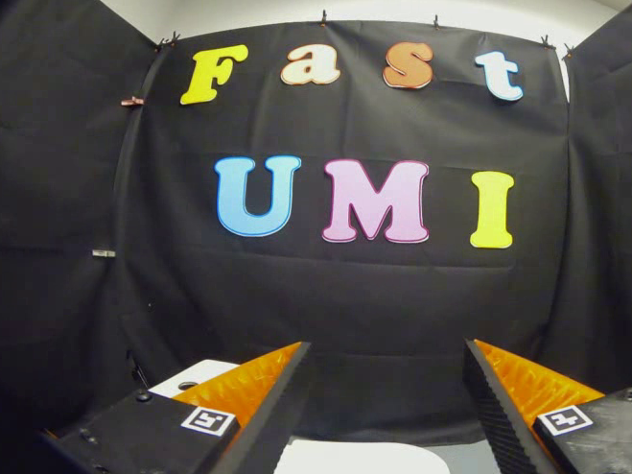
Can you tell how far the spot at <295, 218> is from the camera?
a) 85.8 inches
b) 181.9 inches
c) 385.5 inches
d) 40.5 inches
d
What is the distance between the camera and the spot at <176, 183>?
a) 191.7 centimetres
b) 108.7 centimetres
b
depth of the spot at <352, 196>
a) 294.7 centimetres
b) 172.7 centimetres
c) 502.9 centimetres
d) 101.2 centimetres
d
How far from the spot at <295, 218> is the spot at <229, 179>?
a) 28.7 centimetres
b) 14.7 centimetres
a
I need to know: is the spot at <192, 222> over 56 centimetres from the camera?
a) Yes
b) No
a
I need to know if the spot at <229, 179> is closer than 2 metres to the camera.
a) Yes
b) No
a
